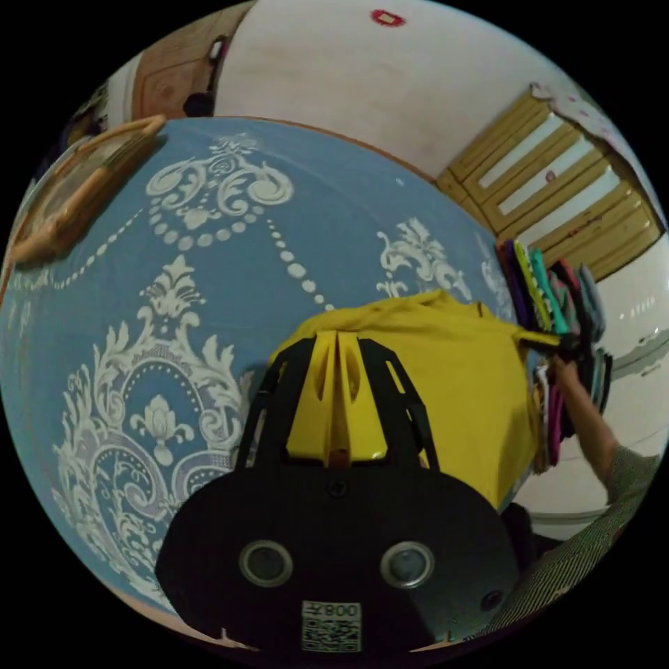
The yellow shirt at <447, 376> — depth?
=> 14.1 in.
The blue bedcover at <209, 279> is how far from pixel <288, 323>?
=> 5.6 in.
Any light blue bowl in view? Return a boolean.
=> False
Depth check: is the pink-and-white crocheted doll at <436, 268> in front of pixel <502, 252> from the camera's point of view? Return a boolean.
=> No pink-and-white crocheted doll in view.
